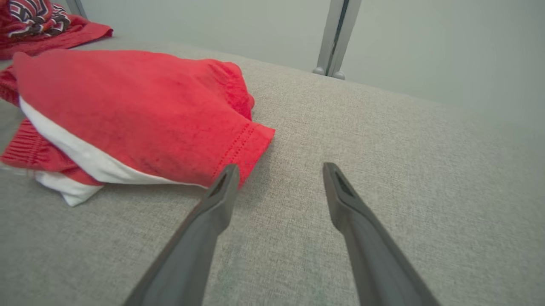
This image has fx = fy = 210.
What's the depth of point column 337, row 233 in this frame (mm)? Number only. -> 150
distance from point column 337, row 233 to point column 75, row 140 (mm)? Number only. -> 191
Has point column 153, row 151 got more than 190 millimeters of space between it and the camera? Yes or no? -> No
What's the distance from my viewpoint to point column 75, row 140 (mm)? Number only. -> 136
